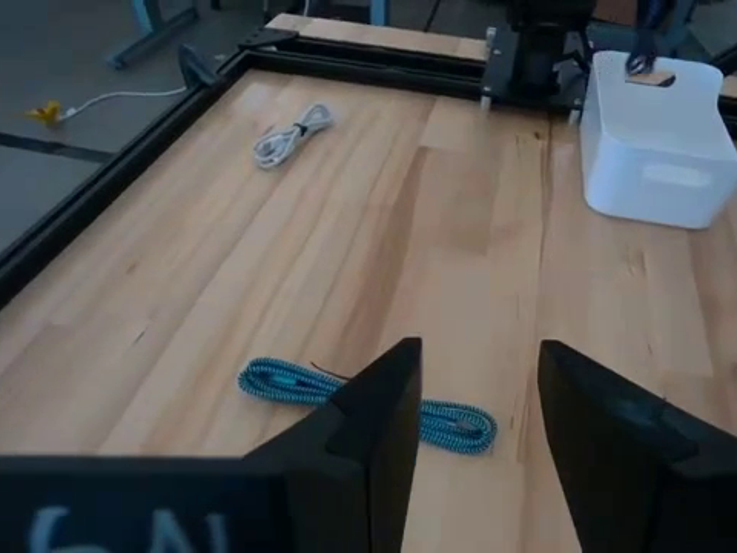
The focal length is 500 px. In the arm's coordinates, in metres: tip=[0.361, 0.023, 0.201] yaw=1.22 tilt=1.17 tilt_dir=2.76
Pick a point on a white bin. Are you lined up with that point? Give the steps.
White bin: pixel (664, 168)
Going straight down, the gripper lands: below the picture
Gap right in the picture ≈ 0.188 m
Gap up in the picture ≈ 0.313 m
Picture right, in the arm's axes = (cos(yaw), sin(yaw)) = (cos(1.22), sin(1.22)) = (0.344, 0.939)
Picture up, in the arm's axes = (-sin(yaw), cos(yaw)) = (-0.939, 0.344)
Move = gap right · picture right + gap up · picture up = 0.188 · (0.344, 0.939) + 0.313 · (-0.939, 0.344) = (-0.229, 0.284) m
Target = tip + move = (0.361, 0.023) + (-0.229, 0.284) = (0.132, 0.307) m
Length of the move = √((-0.229)² + 0.284²) = 0.365 m
Lined up (within 0.02 m)? 0.365 ≥ 0.02, so no
